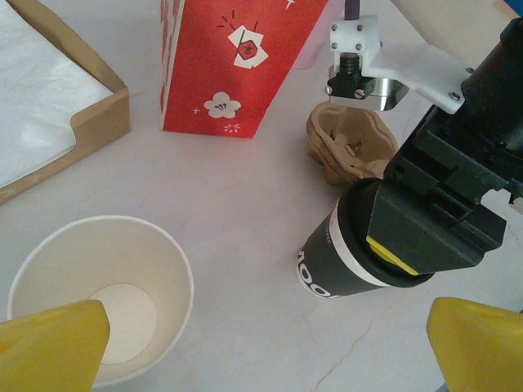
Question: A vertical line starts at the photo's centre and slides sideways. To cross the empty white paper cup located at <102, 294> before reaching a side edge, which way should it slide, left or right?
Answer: left

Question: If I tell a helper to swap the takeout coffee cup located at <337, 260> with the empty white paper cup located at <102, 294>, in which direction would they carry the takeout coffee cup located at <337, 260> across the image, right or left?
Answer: left

